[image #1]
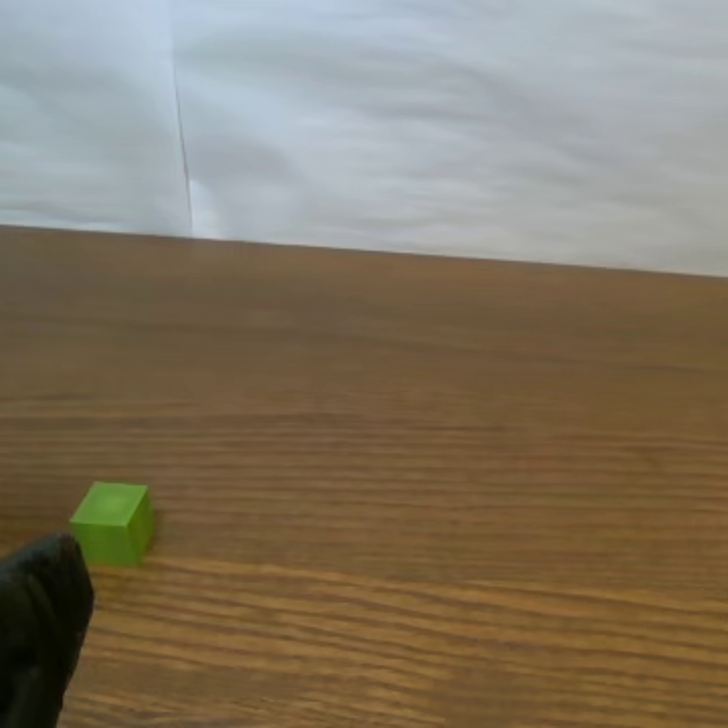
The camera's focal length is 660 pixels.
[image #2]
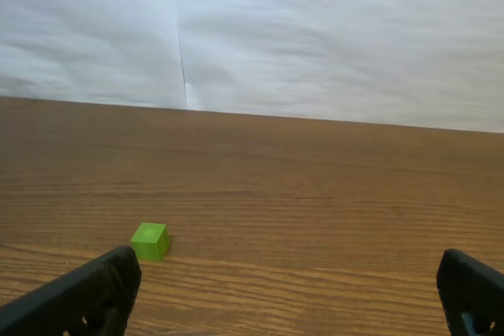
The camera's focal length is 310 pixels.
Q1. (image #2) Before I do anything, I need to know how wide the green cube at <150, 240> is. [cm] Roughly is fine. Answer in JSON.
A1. {"result_cm": 4}

